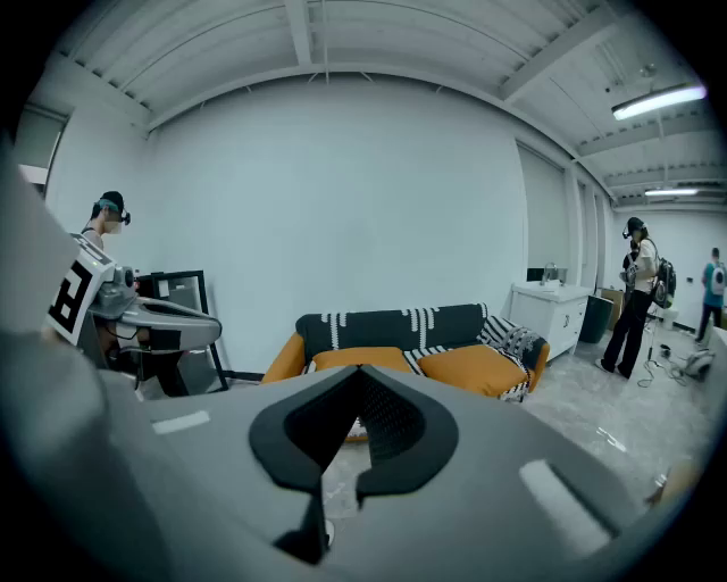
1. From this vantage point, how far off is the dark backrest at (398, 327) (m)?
I'd estimate 1.22 m.
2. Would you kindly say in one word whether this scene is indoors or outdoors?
Indoors
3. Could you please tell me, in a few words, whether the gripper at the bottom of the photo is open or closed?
Closed or nearly closed
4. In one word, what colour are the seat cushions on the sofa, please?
Orange
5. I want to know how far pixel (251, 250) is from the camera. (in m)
The camera is 1.12 m from pixel (251, 250).
